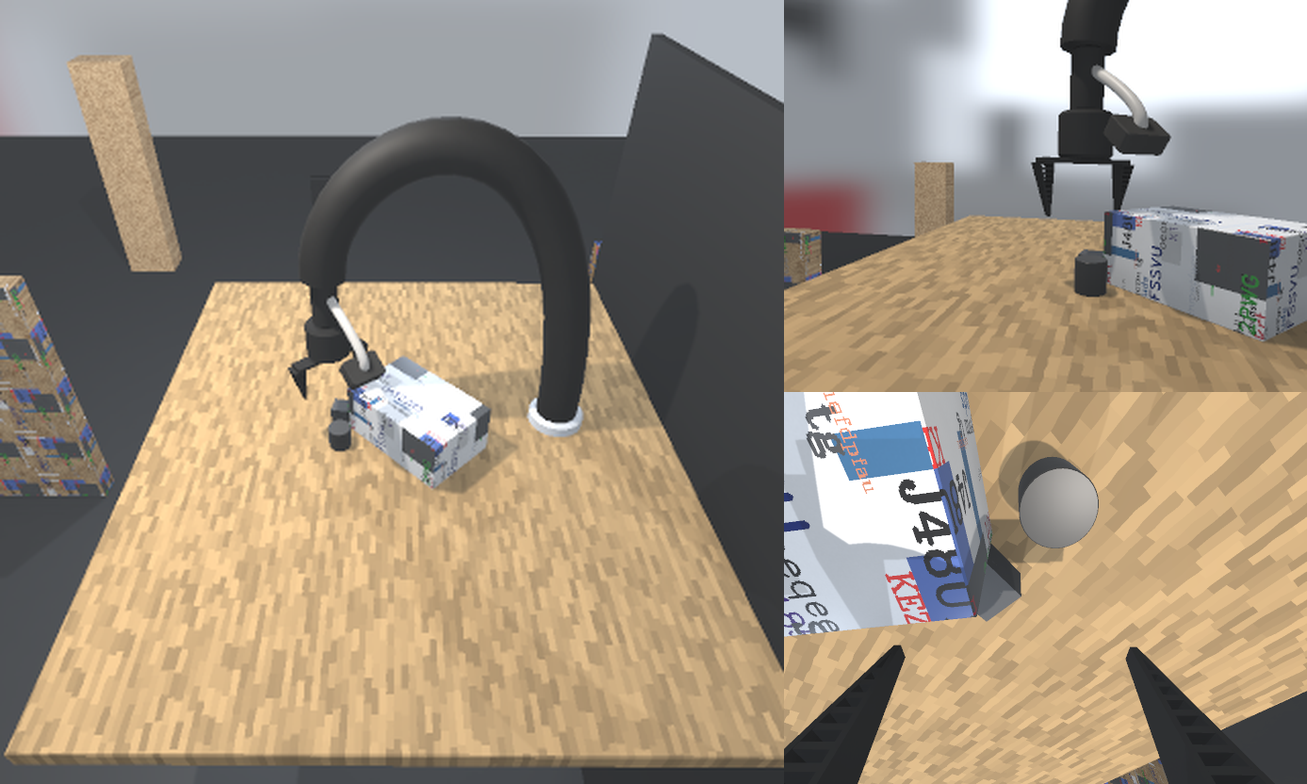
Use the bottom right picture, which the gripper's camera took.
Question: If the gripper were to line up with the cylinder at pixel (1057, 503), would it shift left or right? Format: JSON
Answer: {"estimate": "right"}

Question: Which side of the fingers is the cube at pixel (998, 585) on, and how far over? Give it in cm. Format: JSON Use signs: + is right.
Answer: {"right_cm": -1}

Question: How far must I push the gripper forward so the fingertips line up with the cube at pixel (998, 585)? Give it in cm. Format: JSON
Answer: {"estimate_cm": 5}

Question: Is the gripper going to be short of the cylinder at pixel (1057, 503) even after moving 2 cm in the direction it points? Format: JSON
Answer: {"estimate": true}

